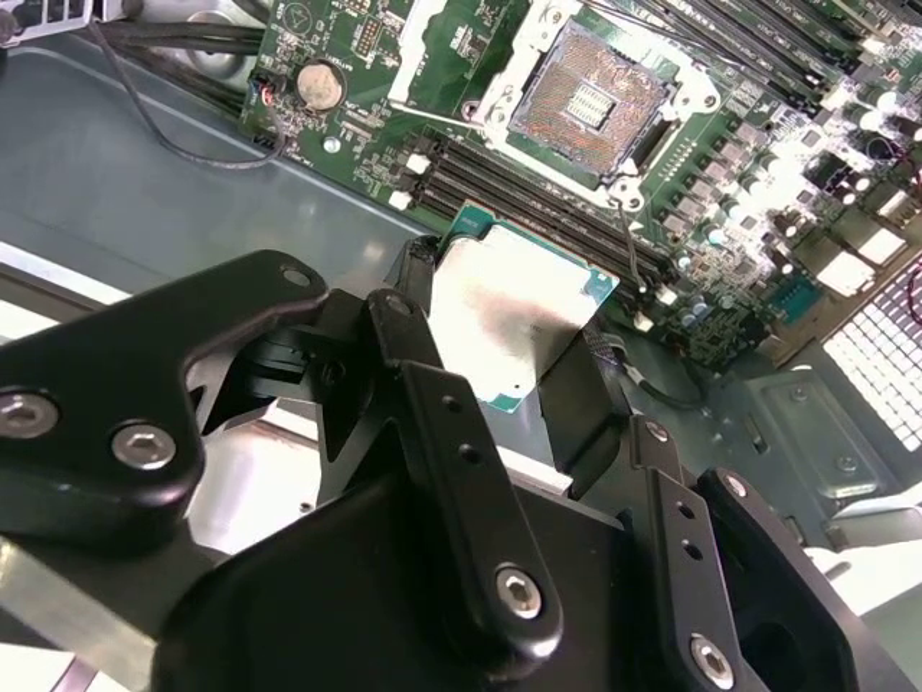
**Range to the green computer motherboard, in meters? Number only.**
0.277

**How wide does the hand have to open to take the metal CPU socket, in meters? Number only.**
0.057

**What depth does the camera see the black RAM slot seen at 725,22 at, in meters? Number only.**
0.239

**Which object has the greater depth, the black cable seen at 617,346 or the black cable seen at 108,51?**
black cable seen at 617,346

